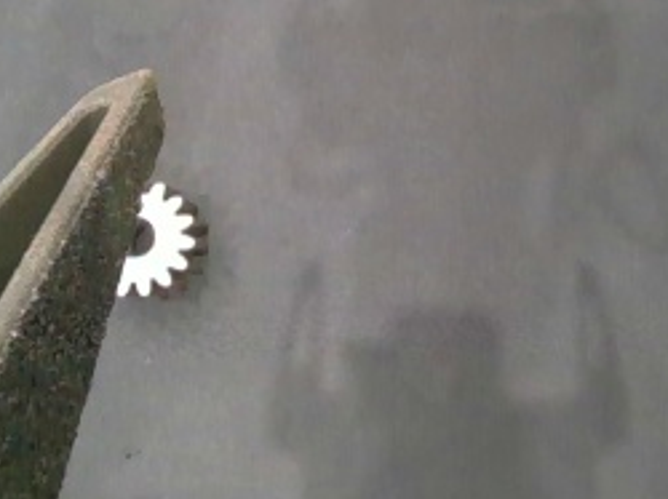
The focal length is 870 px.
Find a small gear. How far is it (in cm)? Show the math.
Position in the image: (169, 246)
Opposite edges: (156, 290), (181, 197)
Size in the image = √((181 - 156)² + (290 - 197)²) = 96 px
Physical size ≈ 3.4 cm
Depth = focal length × physical size / size in the image = 870 × 3.4 / 96 = 30.8 cm
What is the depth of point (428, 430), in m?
0.33
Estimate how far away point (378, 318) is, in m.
0.33
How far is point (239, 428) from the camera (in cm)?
32.6
